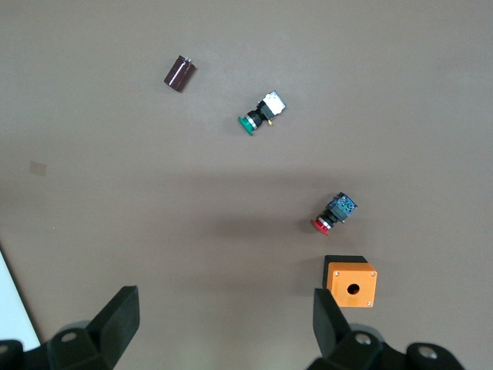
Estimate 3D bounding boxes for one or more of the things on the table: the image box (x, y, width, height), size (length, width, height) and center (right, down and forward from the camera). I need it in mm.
1. dark brown cylinder: [164, 56, 32, 36]; [52, 32, 24]; [-109, -185, 498] mm

